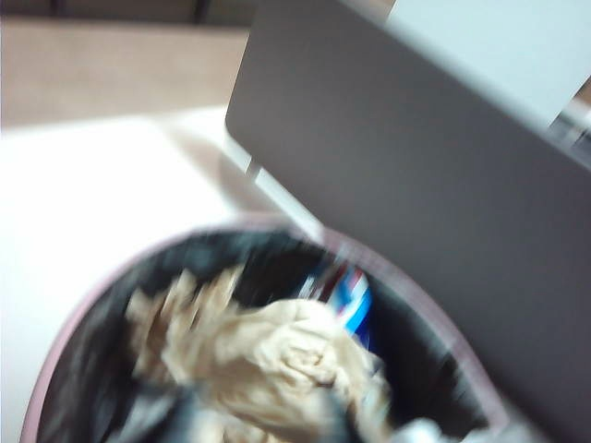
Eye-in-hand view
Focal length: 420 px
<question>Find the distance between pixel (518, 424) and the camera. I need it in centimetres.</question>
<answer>56.6cm</answer>
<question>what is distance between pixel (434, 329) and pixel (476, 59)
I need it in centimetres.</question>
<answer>177.3cm</answer>
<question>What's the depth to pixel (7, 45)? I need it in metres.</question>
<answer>2.184m</answer>
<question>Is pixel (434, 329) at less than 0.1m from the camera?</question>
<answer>no</answer>
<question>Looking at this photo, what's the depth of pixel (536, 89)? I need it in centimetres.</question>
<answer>185.3cm</answer>
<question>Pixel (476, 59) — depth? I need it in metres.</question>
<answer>1.757m</answer>
